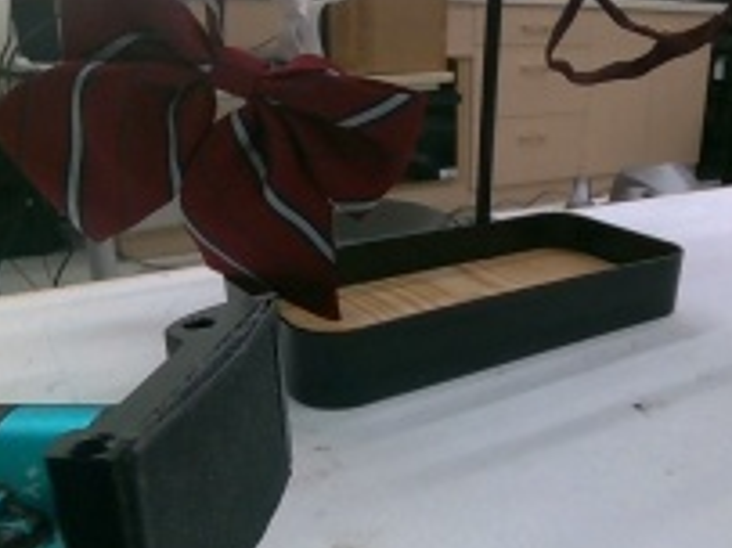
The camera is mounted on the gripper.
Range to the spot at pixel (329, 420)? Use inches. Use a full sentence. The distance between the lens and the spot at pixel (329, 420) is 10.9in.
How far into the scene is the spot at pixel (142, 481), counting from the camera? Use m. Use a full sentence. The distance between the lens and the spot at pixel (142, 481) is 0.070m.
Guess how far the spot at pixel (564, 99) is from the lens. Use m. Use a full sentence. In this image, the depth of the spot at pixel (564, 99) is roughly 3.031m.
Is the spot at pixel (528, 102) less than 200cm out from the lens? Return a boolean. False
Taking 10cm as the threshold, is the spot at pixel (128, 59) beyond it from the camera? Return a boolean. True
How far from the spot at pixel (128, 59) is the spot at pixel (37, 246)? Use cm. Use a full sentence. The spot at pixel (37, 246) and the spot at pixel (128, 59) sit about 260.9cm from each other.
